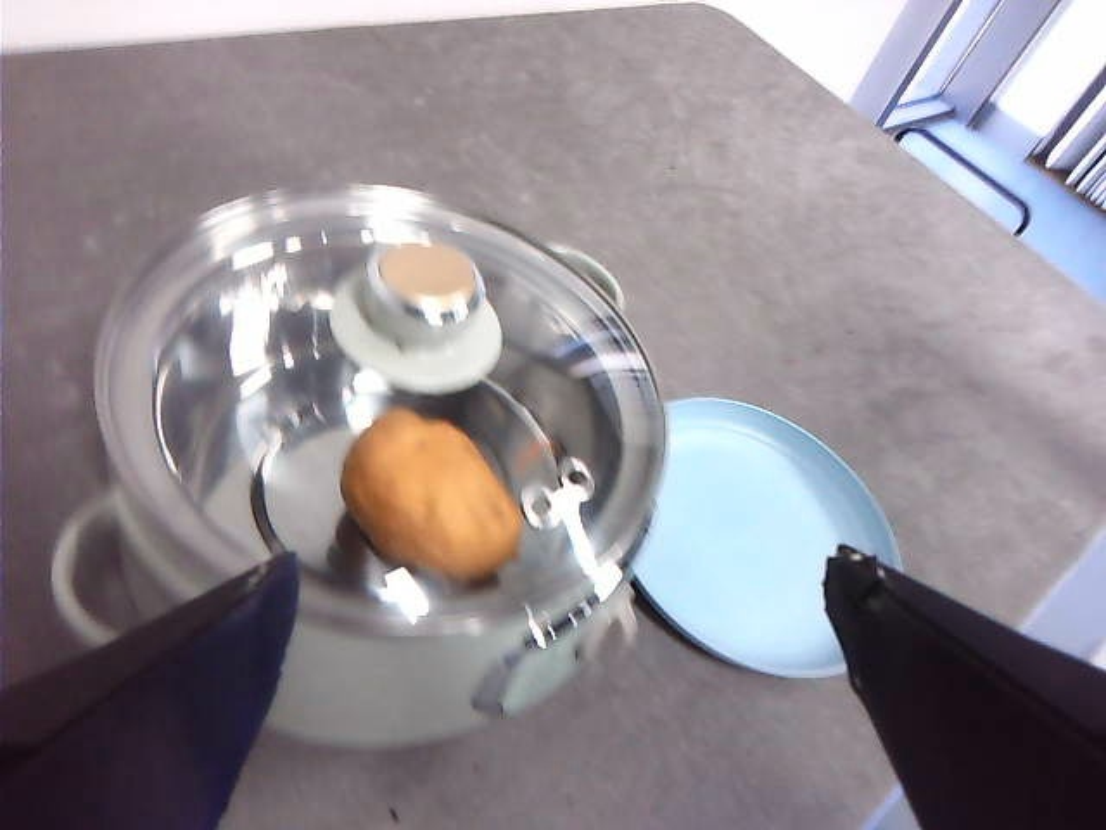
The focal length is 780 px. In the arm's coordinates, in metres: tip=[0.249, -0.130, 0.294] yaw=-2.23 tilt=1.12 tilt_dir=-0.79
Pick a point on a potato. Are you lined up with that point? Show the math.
Potato: pixel (429, 493)
Spot straight below the gripper: below the image
Offset right in the image ≈ -0.017 m
Offset up in the image ≈ 0.144 m
Image right, in the arm's axes = (cos(yaw), sin(yaw)) = (cos(-2.23), sin(-2.23)) = (-0.612, -0.790)
Image up, in the arm's axes = (-sin(yaw), cos(yaw)) = (0.790, -0.612)
Move = offset right × image right + offset up × image up = -0.017 × (-0.612, -0.790) + 0.144 × (0.790, -0.612) = (0.124, -0.075) m
Goal = tip + move = (0.249, -0.130) + (0.124, -0.075) = (0.373, -0.205) m
Distance to move = √(0.124² + (-0.075)²) = 0.145 m
Lined up (within 0.02 m)? 0.145 ≥ 0.02, so no
